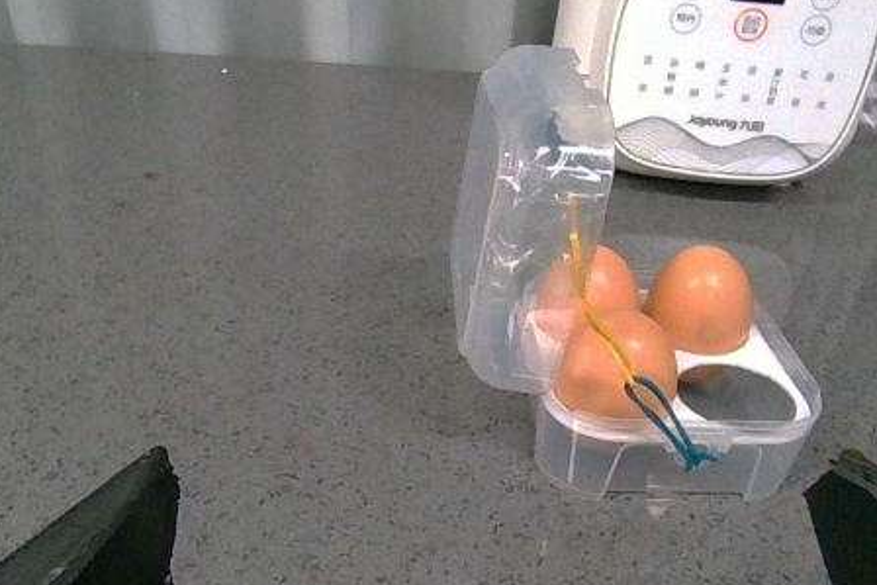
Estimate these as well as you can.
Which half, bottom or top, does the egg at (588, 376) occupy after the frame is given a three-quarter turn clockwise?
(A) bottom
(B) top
B
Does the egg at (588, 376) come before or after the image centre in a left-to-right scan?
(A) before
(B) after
B
